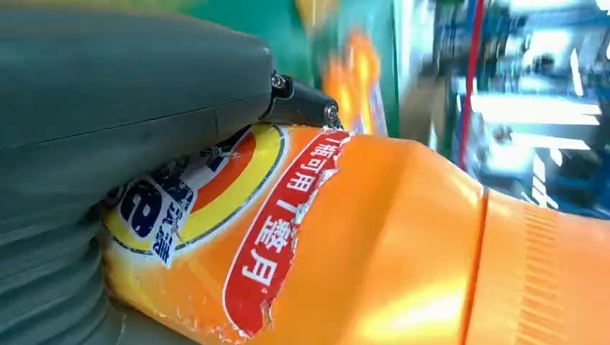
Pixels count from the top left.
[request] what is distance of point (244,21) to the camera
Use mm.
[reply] Point (244,21) sits about 347 mm away.
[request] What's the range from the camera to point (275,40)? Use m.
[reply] That's 0.395 m.
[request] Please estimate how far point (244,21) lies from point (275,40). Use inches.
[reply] Estimated: 2.2 in.
